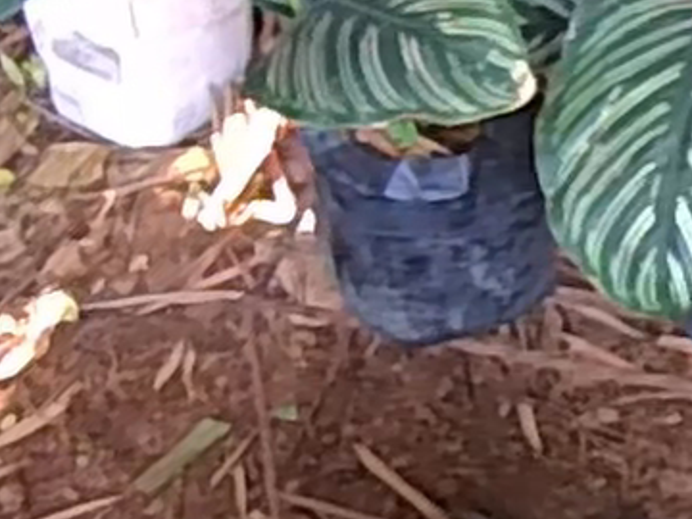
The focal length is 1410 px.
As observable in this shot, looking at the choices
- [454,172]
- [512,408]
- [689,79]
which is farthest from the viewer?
[512,408]

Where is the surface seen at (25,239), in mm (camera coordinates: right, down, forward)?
(-348, -22, 1514)

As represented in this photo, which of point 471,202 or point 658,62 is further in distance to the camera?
point 471,202

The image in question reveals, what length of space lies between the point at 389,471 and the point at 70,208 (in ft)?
1.75

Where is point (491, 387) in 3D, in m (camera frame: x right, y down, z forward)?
(0.128, 0.114, 1.282)

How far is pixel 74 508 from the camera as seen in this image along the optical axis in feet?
3.98

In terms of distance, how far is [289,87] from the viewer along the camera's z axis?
72.3 cm

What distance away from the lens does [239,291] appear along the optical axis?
143.7 centimetres

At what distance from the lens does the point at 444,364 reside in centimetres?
130.9

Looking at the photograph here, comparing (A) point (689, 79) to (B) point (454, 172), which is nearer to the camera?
(A) point (689, 79)

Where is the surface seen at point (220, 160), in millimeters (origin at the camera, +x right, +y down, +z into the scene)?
(-138, -109, 1551)

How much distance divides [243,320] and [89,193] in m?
0.29

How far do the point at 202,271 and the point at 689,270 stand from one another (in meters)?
0.85

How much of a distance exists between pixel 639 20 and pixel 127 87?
90.6cm

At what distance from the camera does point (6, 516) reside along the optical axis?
1.22m

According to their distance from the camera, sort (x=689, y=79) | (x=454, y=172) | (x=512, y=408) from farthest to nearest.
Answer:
1. (x=512, y=408)
2. (x=454, y=172)
3. (x=689, y=79)

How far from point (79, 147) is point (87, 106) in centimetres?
5.0

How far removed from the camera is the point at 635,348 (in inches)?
51.86

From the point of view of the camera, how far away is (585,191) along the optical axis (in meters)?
0.70

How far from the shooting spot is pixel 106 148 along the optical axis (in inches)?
63.62

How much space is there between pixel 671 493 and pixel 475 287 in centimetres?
39.0

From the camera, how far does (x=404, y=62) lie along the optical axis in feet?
2.29

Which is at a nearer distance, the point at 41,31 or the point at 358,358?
the point at 358,358
